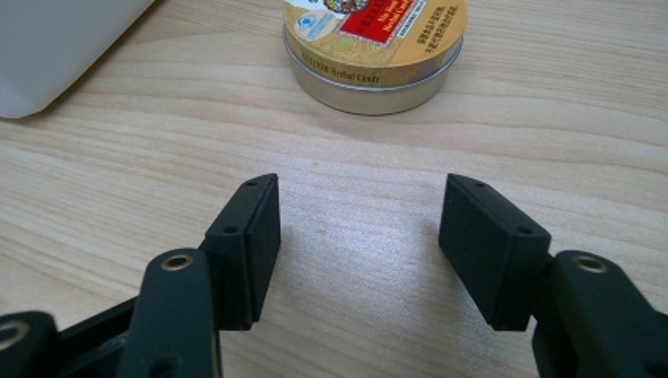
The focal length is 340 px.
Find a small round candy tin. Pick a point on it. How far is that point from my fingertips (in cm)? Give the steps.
Where the fingertips would meet: at (360, 208), depth ≈ 11.2 cm
Small round candy tin: at (374, 54), depth ≈ 11.7 cm
Ahead = object depth − fingertip depth = 11.7 − 11.2 = 0.5 cm
Right of the fingertips ≈ 0.5 cm
Down from the fingertips ≈ -5.2 cm
Straight-line distance = √(ahead² + right² + down²) = √(0.5² + 0.5² + (-5.2)²) = 5.2 cm
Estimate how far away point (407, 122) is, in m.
0.132
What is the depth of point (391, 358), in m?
0.092
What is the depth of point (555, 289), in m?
0.062
